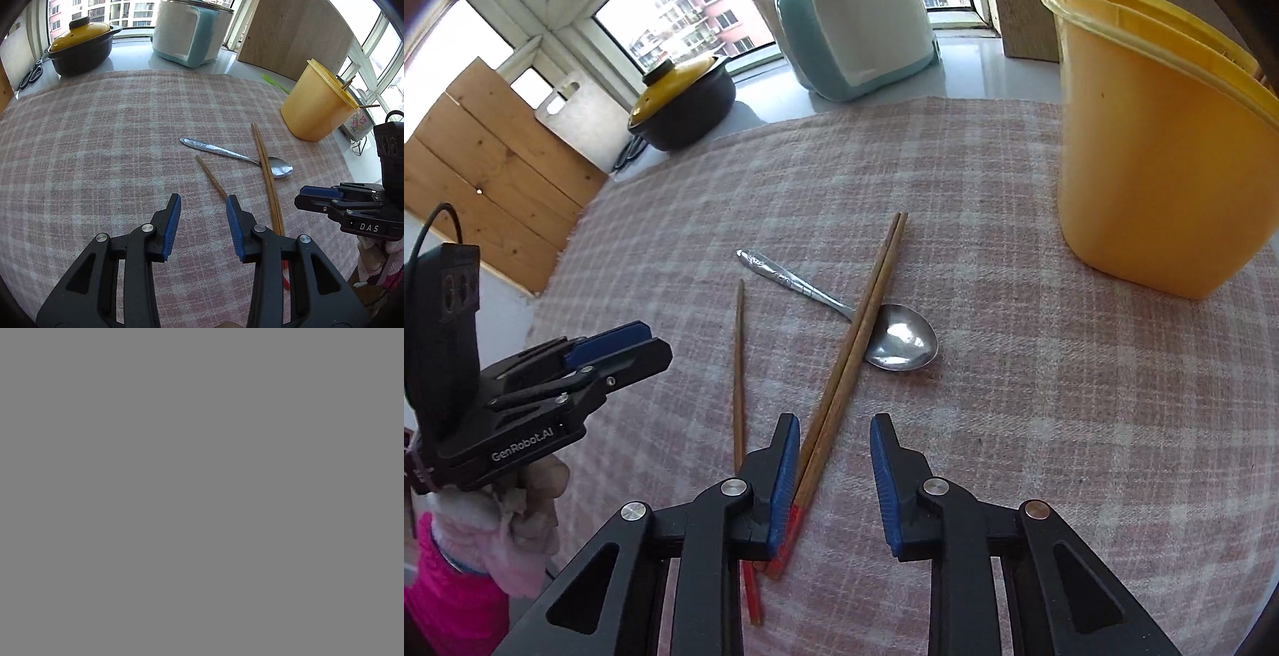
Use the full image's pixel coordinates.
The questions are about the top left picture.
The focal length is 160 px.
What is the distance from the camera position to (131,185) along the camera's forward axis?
0.151 metres

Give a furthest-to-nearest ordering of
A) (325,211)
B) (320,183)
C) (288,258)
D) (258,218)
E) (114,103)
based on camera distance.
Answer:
(320,183) > (114,103) > (258,218) > (325,211) > (288,258)

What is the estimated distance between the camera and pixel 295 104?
0.819 feet

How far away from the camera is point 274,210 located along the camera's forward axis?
0.177 meters

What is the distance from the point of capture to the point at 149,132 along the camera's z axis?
188 millimetres

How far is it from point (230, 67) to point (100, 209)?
405 mm

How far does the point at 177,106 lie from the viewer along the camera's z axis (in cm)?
22.3

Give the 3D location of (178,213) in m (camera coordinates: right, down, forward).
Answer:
(-0.017, 0.038, 0.103)

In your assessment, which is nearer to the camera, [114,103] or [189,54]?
[114,103]

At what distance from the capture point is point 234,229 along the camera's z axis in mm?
87

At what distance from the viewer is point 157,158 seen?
0.175 metres

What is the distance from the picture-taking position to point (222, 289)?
4.72 inches

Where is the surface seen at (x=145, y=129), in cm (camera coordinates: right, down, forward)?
(-7.4, -3.8, 18.9)

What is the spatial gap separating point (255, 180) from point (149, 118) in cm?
16.6

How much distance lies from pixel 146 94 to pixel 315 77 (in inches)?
11.16

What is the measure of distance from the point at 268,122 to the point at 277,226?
0.603ft

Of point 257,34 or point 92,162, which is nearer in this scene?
point 92,162
